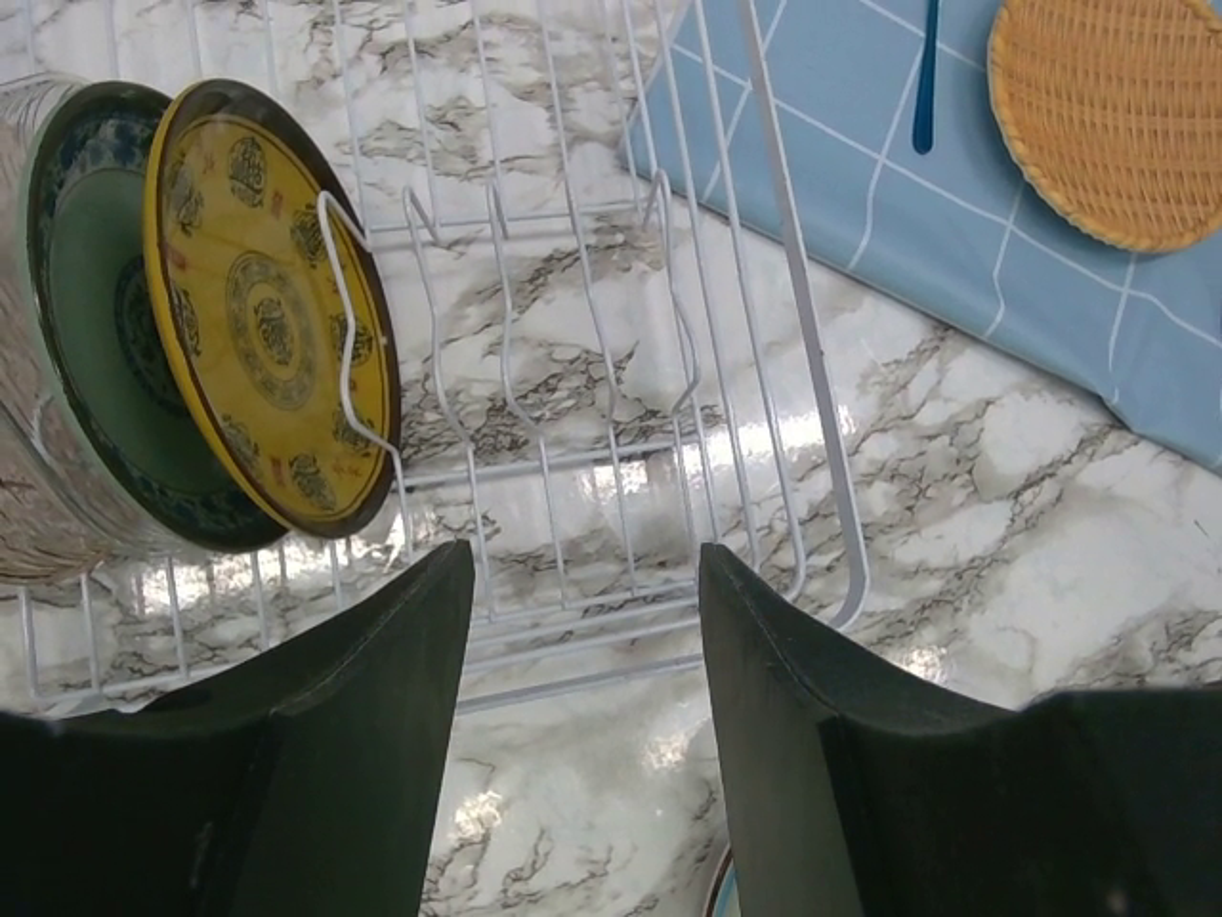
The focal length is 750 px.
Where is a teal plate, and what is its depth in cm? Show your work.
Location: (86, 167)
Edge pixels: (73, 96), (192, 541)
Size in the image = √((192 − 73)² + (541 − 96)²) = 461 px
True size ≈ 12.5 cm
Distance = focal length × true size / size in the image = 750 × 12.5 / 461 = 20.3 cm
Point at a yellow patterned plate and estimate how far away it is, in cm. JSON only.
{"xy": [249, 306], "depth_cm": 24.3}
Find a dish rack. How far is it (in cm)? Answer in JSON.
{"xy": [468, 123], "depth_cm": 35.5}
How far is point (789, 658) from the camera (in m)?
0.087
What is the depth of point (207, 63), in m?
0.332
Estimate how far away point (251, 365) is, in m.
0.239
